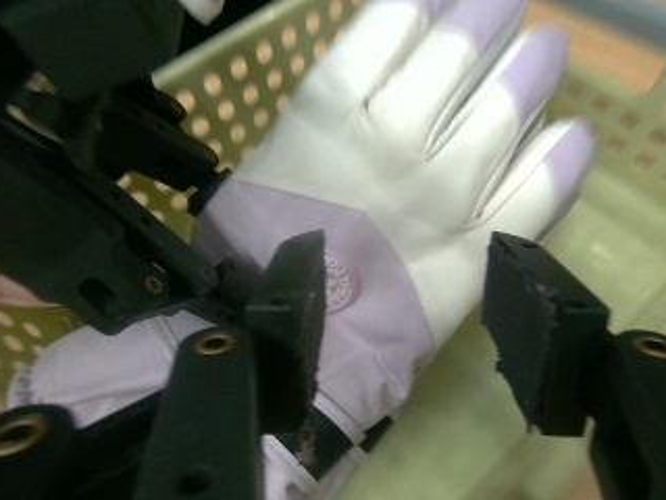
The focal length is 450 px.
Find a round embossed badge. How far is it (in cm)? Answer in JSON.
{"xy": [342, 278], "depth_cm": 15.0}
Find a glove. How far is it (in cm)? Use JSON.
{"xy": [396, 163], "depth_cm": 13.3}
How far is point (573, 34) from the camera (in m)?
0.288
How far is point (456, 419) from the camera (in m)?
0.187
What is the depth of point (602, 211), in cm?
22.7
